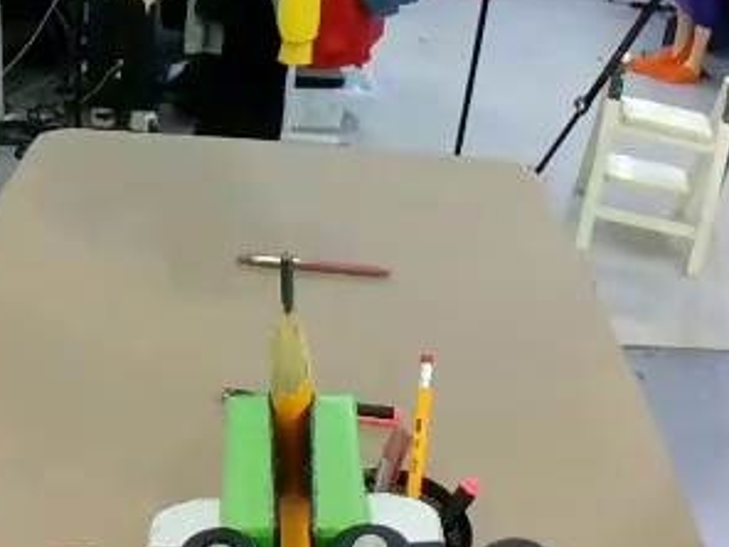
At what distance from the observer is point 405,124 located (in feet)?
11.749

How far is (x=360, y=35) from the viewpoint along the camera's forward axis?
2.002m

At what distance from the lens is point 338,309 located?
0.780m

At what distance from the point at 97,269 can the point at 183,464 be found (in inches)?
10.11

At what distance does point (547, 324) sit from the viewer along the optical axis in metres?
0.797

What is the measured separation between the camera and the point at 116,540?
0.531 metres

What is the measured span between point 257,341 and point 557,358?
0.839ft

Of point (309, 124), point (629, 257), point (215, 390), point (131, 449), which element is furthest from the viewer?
point (309, 124)

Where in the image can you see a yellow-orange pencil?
(294,385)

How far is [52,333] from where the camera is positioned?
697 millimetres

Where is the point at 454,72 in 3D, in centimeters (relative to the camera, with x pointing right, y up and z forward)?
(43.9, 95.3, 419.9)

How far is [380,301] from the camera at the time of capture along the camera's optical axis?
2.619 feet

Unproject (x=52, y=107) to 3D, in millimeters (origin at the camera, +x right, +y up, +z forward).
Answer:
(-1173, 622, 3198)

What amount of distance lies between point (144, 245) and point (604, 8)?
5554mm

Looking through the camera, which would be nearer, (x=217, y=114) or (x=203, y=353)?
(x=203, y=353)

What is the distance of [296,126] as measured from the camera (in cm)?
332.4

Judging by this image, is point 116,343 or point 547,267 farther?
point 547,267

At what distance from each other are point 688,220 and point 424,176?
223.3 centimetres
